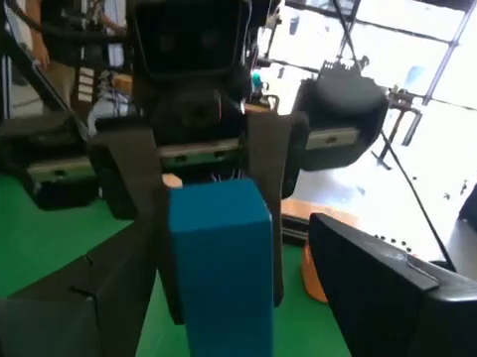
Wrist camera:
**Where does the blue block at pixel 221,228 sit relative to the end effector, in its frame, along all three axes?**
0.008m left; 0.008m up; 0.013m back.

